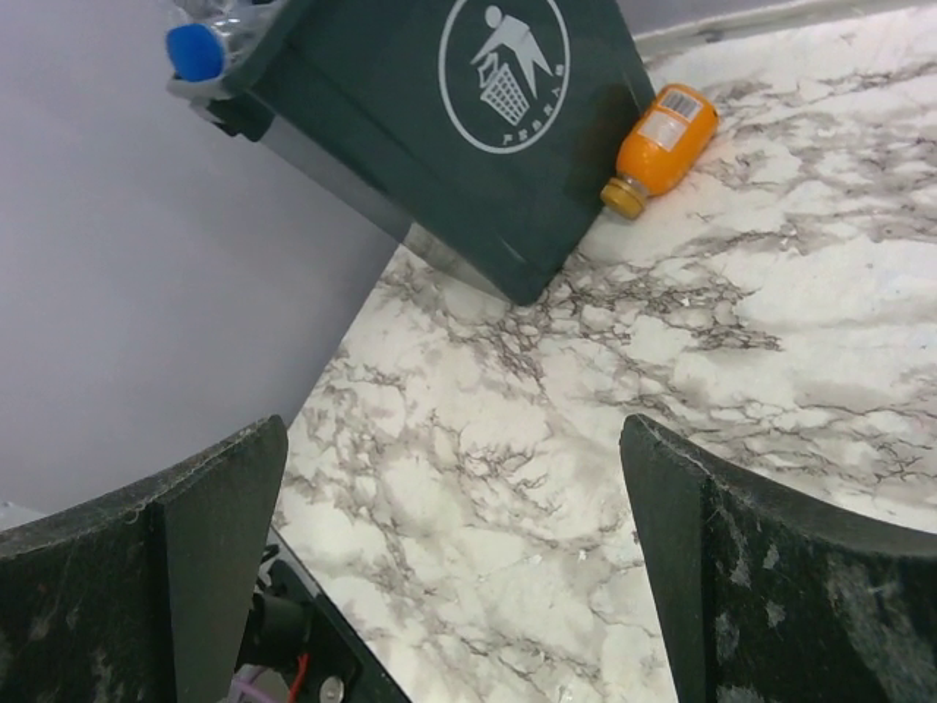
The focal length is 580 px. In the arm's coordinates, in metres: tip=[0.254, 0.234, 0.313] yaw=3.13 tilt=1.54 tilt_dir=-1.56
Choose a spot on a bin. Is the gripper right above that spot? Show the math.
Bin: pixel (483, 113)
Going straight down, the gripper lands at: (770, 632)
Error right in the image: about -0.055 m
Error up in the image: about 0.356 m
Image right, in the arm's axes = (cos(yaw), sin(yaw)) = (cos(3.13), sin(3.13)) = (-1.000, 0.012)
Image up, in the arm's axes = (-sin(yaw), cos(yaw)) = (-0.012, -1.000)
Move = error right * image right + error up * image up = -0.055 * (-1.000, 0.012) + 0.356 * (-0.012, -1.000) = (0.051, -0.357) m
Goal = tip + move = (0.254, 0.234) + (0.051, -0.357) = (0.305, -0.123) m
Length of the move = sqrt(0.051^2 + (-0.357)^2) = 0.361 m
Lined up (within 0.02 m)? 0.361 >= 0.02, so no
